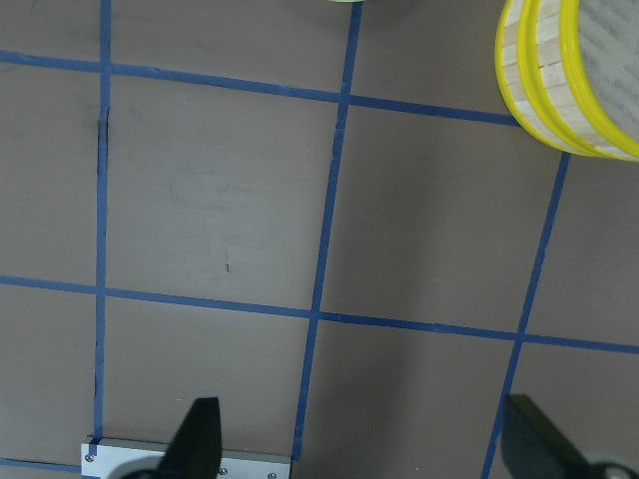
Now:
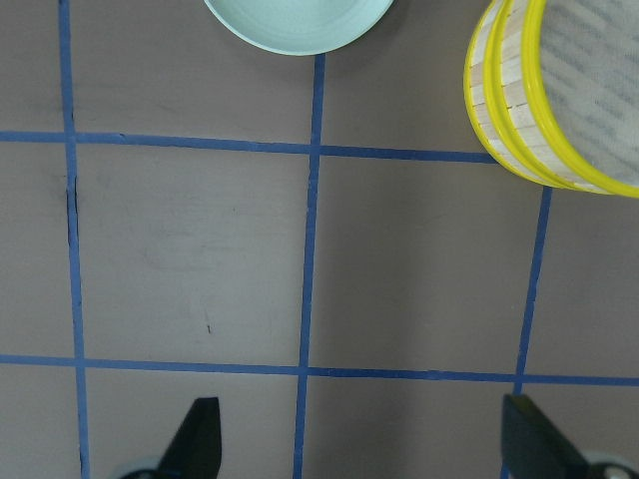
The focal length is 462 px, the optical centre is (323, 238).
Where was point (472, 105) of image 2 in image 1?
[502, 65]
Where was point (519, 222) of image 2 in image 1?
[535, 186]
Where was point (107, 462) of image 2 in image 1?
[120, 388]
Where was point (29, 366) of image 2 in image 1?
[51, 291]
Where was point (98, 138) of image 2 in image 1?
[133, 70]
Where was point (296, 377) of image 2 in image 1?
[307, 320]
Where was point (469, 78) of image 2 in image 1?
[502, 38]
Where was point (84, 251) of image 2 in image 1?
[112, 183]
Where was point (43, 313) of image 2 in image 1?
[68, 241]
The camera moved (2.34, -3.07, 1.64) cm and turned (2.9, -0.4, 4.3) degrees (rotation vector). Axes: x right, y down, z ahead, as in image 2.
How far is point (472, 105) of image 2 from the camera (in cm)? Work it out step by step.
Match in image 1: (502, 65)
Lens distortion: small
With the camera's turn undone = (502, 65) rotated by (-2.9, 0.4, -4.3) degrees = (490, 78)
Shift in y = 78 - 105 = -27 px
Pixels from centre = 78 - 238 = -160 px
Depth = (focal length * move down - pixels from centre * move ahead) / shift = (462 * (-3.07) - (-160) * 1.64) / (-27) = (-1418.34 - (-262.4)) / (-27) = -1155.94 / (-27) = 42.8 cm
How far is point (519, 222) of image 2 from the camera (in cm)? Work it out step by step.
Match in image 1: (535, 186)
Lens distortion: small
With the camera's turn undone = (535, 186) rotated by (-2.9, 0.4, -4.3) degrees = (534, 194)
Shift in y = 194 - 222 = -28 px
Pixels from centre = 194 - 238 = -44 px
Depth = (focal length * move down - pixels from centre * move ahead) / shift = (462 * (-3.07) - (-44) * 1.64) / (-28) = (-1418.34 - (-72.16)) / (-28) = -1346.18 / (-28) = 48.1 cm
